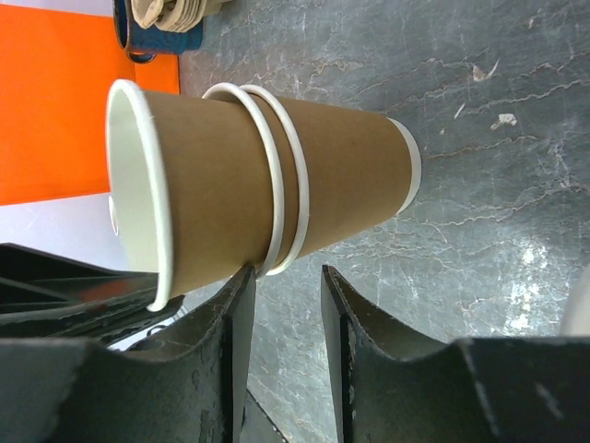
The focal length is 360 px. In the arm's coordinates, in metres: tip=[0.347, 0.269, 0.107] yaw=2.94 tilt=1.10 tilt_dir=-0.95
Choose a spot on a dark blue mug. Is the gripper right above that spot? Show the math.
Dark blue mug: pixel (142, 43)
Going straight down, the gripper lands at: (288, 272)
Error right in the picture: about -0.301 m
Error up in the picture: about 0.156 m
Picture right, in the arm's axes = (cos(yaw), sin(yaw)) = (cos(2.94), sin(2.94)) = (-0.980, 0.200)
Picture up, in the arm's axes = (-sin(yaw), cos(yaw)) = (-0.200, -0.980)
Move = error right * picture right + error up * picture up = -0.301 * (-0.980, 0.200) + 0.156 * (-0.200, -0.980) = (0.264, -0.213) m
Goal = tip + move = (0.347, 0.269) + (0.264, -0.213) = (0.611, 0.056) m
Length of the move = sqrt(0.264^2 + (-0.213)^2) = 0.339 m
Lined up (within 0.02 m)? 0.339 >= 0.02, so no
